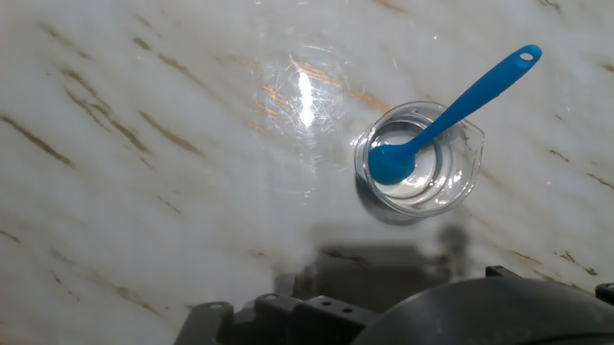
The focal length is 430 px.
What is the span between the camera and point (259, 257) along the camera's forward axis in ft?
1.39

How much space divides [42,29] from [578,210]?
549 millimetres

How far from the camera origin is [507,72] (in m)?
0.26

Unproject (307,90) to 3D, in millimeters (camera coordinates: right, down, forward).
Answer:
(-6, -82, 422)

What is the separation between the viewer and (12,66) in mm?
422

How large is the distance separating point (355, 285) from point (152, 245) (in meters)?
0.20

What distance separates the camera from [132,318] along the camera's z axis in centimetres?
42.6

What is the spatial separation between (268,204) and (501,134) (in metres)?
0.24

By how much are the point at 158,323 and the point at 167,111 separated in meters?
0.21

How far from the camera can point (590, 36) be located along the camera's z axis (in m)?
0.42

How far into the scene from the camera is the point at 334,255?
1.393 ft

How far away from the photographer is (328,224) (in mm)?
424

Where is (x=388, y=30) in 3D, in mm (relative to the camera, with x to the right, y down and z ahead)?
(72, -140, 421)

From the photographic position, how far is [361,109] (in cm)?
42.3

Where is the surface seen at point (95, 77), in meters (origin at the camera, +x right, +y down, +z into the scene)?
(-0.211, -0.094, 0.422)

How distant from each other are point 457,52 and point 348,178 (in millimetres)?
161

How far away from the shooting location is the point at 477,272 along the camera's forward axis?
42.5 centimetres

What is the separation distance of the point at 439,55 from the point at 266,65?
16.9 cm
